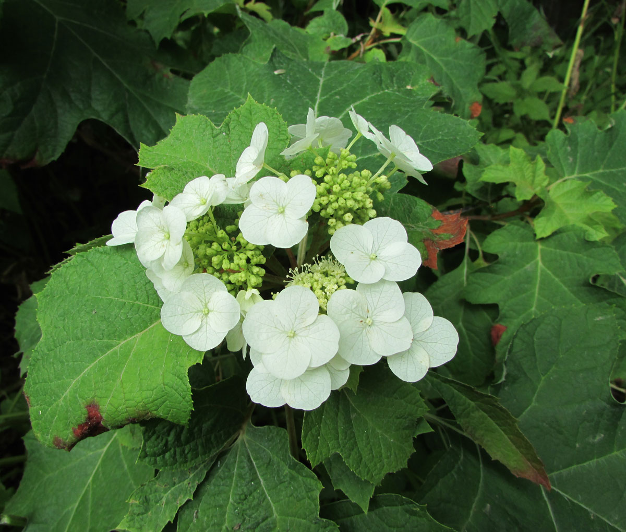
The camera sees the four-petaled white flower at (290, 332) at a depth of 19.9 cm.
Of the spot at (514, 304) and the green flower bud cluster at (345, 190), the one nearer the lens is the green flower bud cluster at (345, 190).
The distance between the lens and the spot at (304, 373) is 20.3 cm.
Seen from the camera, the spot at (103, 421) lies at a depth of 22.3 cm.
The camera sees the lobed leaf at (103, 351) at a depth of 23.1 cm.
